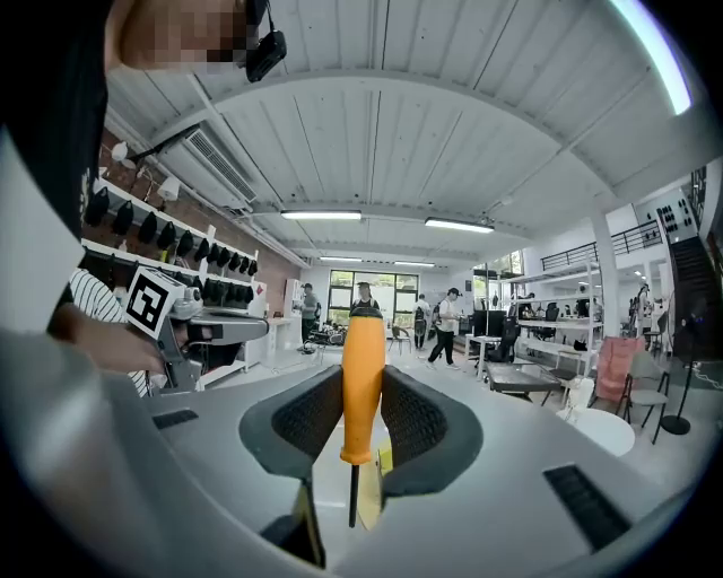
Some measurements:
**Is the point at <421, 248> nearer the camera than the point at <229, 190>, or is it the reverse?**
point at <229, 190>

**Is the point at <356, 136> nearer the camera than the point at <336, 163>, or is it the reverse?**
point at <356, 136>

**Is the point at <325, 150> nearer the camera than the point at <459, 279>, or is it the reverse?**
point at <325, 150>

**Give me the range from the camera to the point at <349, 186>. Measure in metres. No need to be exact. Number only.**
2.3

**Estimate the real-world distance between the point at <325, 150> and the point at <336, 163>. Measure in metres. No need to be exact. Number only.**
0.2

